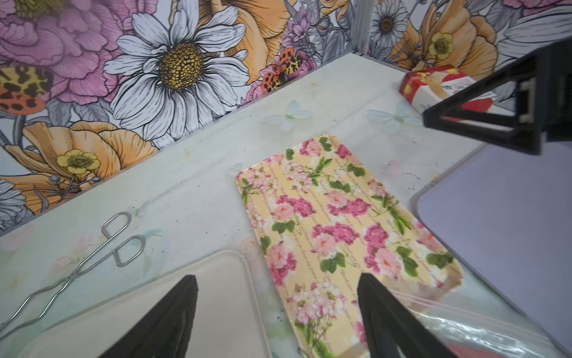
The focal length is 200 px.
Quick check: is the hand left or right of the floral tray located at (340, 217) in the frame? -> left
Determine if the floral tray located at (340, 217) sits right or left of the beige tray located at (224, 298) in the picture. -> right
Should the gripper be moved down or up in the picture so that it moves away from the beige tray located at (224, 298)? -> up
